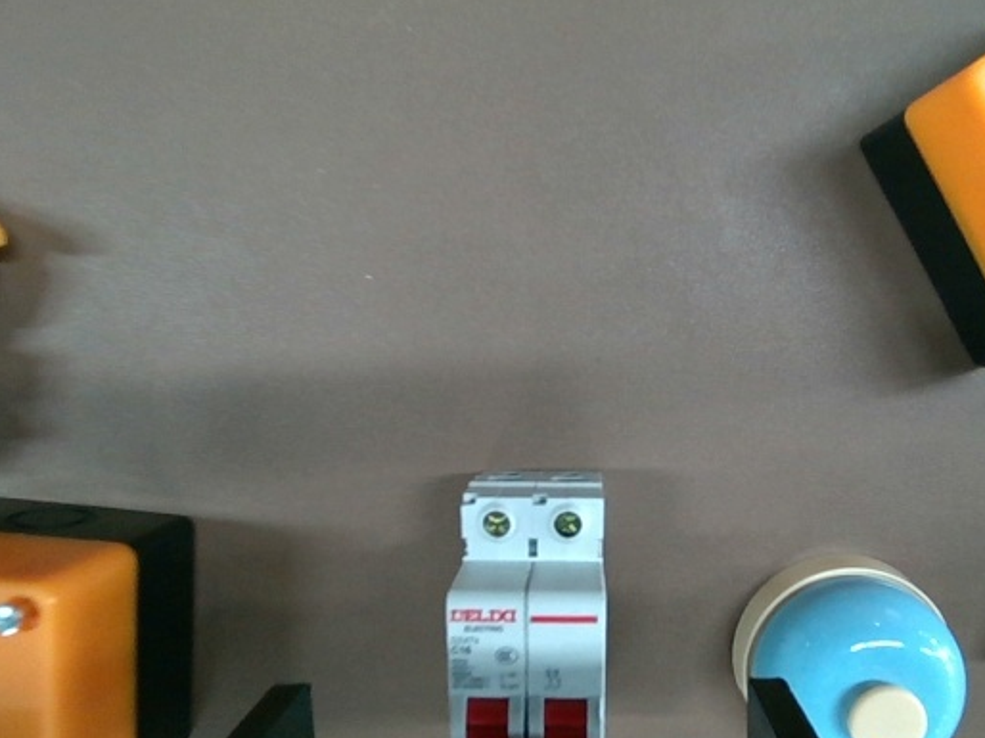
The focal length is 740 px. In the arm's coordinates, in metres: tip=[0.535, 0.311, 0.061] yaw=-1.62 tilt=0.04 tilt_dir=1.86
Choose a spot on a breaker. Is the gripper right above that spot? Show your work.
Breaker: pixel (526, 599)
Spot straight below the gripper: (531, 689)
Error right in the image ≈ -0.001 m
Error up in the image ≈ 0.020 m
Image right, in the arm's axes = (cos(yaw), sin(yaw)) = (cos(-1.62), sin(-1.62)) = (-0.049, -0.999)
Image up, in the arm's axes = (-sin(yaw), cos(yaw)) = (0.999, -0.049)
Move = error right × image right + error up × image up = -0.001 × (-0.049, -0.999) + 0.020 × (0.999, -0.049) = (0.020, 0.000) m
Goal = tip + move = (0.535, 0.311) + (0.020, 0.000) = (0.555, 0.311) m
Length of the move = √(0.020² + 0.000²) = 0.02000 m
Lined up (within 0.02 m)? 0.02000 ≥ 0.02, so no
